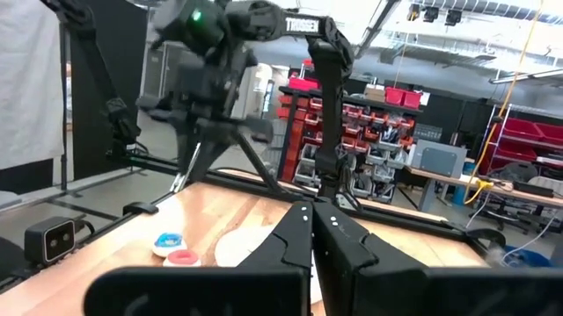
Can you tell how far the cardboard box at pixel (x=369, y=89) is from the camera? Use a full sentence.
The distance between the lens and the cardboard box at pixel (x=369, y=89) is 224.3 centimeters.
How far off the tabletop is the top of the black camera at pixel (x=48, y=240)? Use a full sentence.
The top of the black camera at pixel (x=48, y=240) is 5.1 centimeters above the tabletop.
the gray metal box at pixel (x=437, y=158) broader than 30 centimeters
No.
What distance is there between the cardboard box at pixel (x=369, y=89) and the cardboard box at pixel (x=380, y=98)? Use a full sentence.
The segment joining the cardboard box at pixel (x=369, y=89) and the cardboard box at pixel (x=380, y=98) has a length of 13.2 centimeters.
